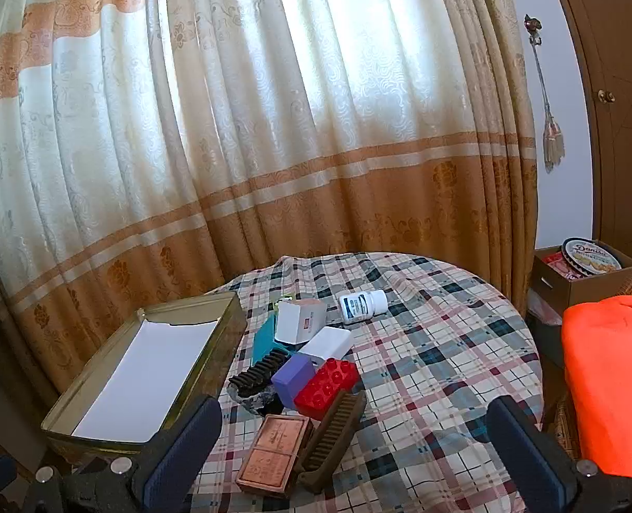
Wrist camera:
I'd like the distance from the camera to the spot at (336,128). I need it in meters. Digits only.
0.732

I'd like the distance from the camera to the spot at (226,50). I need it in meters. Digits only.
0.632

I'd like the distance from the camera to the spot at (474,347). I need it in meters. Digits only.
0.269

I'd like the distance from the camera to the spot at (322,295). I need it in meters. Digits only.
0.486

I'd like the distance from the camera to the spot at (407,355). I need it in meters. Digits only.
0.299

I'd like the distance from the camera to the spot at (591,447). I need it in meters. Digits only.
0.226

